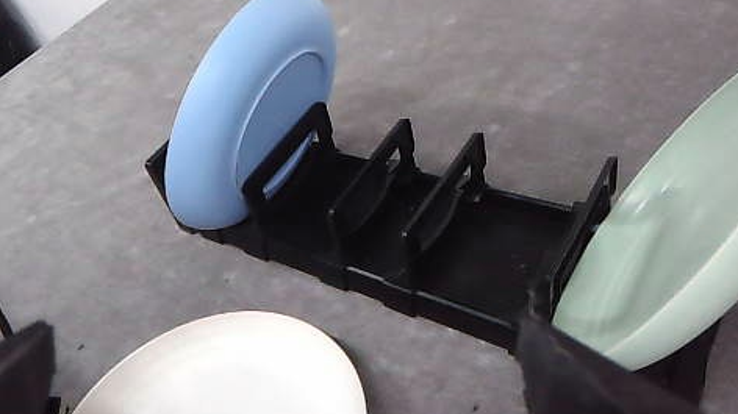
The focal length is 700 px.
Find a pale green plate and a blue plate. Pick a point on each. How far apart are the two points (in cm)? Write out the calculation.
Pale green plate: at (688, 238), depth ≈ 41.3 cm
Blue plate: at (243, 105), depth ≈ 46.6 cm
Offset in the image plane ≈ 27.5 cm
Depth offset = 46.6 - 41.3 = 5.3 cm
Distance = √(offset in the image plane² + depth offset²) = √(27.5² + 5.3²) = 28.0 cm
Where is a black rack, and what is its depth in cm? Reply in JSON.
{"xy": [430, 230], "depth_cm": 47.6}
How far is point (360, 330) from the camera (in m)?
0.488
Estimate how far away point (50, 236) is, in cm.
66.7
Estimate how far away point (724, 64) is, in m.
0.570
